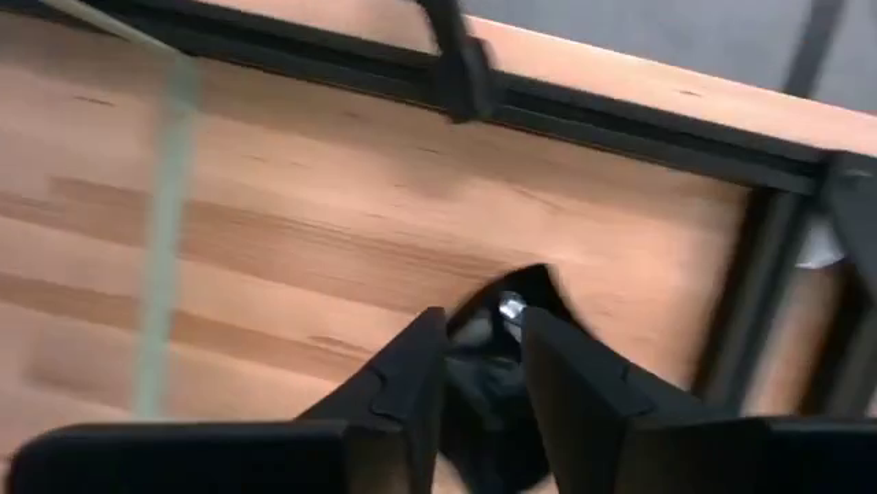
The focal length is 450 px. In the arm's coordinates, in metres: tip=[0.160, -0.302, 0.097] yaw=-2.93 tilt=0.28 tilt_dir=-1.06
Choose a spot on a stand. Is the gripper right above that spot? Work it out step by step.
Stand: pixel (510, 309)
Where the gripper would land: (488, 265)
Gap right in the picture ≈ 0.011 m
Gap up in the picture ≈ -0.021 m
Picture right, in the arm's axes = (cos(yaw), sin(yaw)) = (cos(-2.93), sin(-2.93)) = (-0.978, -0.210)
Picture up, in the arm's axes = (-sin(yaw), cos(yaw)) = (0.210, -0.978)
Move = gap right · picture right + gap up · picture up = 0.011 · (-0.978, -0.210) + (-0.021) · (0.210, -0.978) = (-0.015, 0.018) m
Goal = tip + move = (0.160, -0.302) + (-0.015, 0.018) = (0.145, -0.284) m
Length of the move = √((-0.015)² + 0.018²) = 0.023 m
Lined up (within 0.02 m)? 0.023 ≥ 0.02, so no
